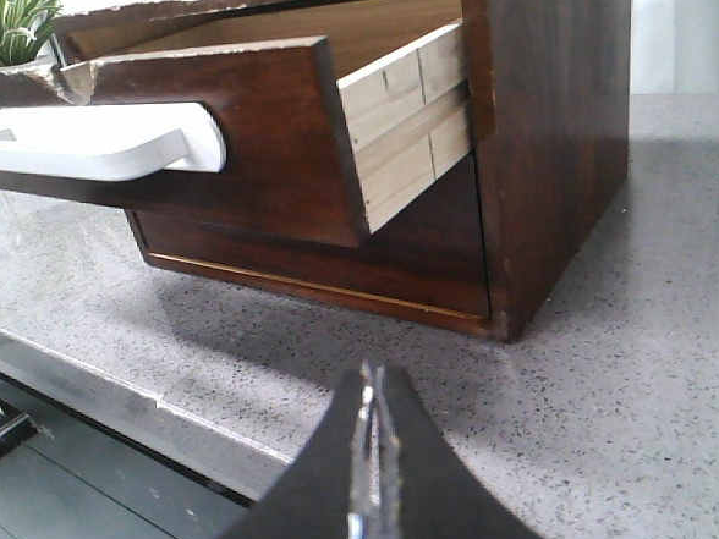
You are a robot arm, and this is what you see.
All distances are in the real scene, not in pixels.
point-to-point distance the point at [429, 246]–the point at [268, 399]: 12.6 cm.
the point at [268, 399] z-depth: 34.4 cm.
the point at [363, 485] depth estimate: 8.0 cm.
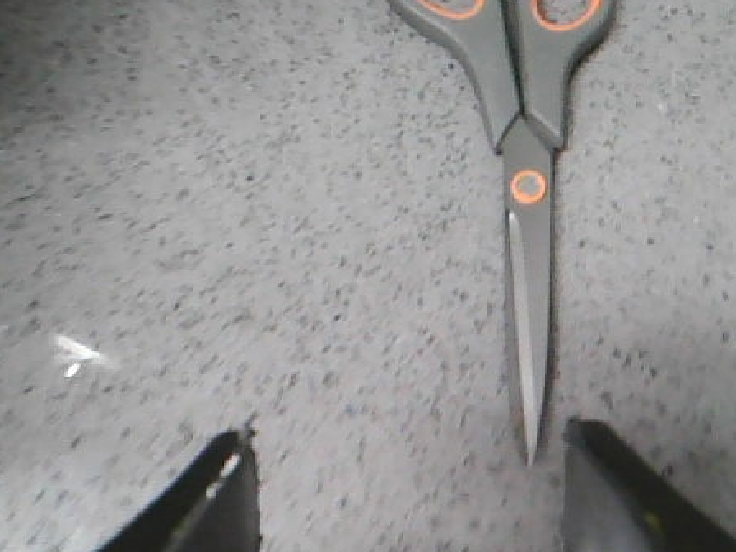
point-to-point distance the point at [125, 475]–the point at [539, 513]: 11.9 cm.
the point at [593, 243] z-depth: 24.8 cm.
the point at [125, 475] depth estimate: 23.8 cm.
